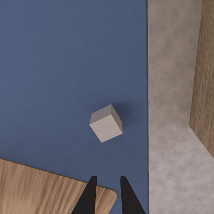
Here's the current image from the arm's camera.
Euclidean distance the cube located at 106,123 to the point at 26,161 - 11.6 cm
Euclidean distance the point at 145,166 to the point at 72,208 - 11.6 cm
Euclidean distance the point at 36,61 to the point at 46,10 - 4.1 cm
Euclidean distance the point at 14,63 to the point at 207,178 - 117.8 cm
less depth (the cube located at 106,123 vs the point at 145,166) - the cube located at 106,123
greater camera distance (the point at 26,161, the point at 36,61) - the point at 26,161
d_depth(the point at 72,208, the point at 14,63) - 7.7 cm
nearer to lens (the point at 46,10 / the point at 207,178) - the point at 46,10
